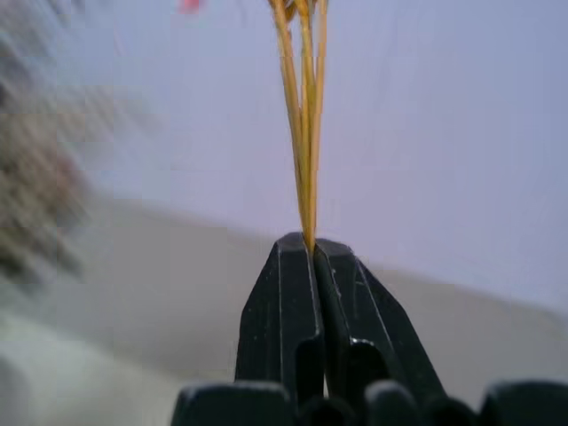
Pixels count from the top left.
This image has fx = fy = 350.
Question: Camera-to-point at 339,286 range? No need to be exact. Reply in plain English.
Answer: Roughly 7 centimetres.

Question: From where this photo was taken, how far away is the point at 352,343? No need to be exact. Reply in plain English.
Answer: The camera is 6 centimetres from the point at 352,343.

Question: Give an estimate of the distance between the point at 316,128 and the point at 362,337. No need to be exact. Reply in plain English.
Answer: 5 centimetres

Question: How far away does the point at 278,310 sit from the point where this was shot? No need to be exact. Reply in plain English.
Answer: 6 centimetres from the camera.

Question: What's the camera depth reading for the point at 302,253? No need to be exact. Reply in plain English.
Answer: Its depth is about 8 centimetres.

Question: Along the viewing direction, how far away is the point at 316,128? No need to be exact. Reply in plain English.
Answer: About 8 centimetres from the camera.

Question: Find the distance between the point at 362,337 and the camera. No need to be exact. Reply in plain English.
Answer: About 6 centimetres from the camera.

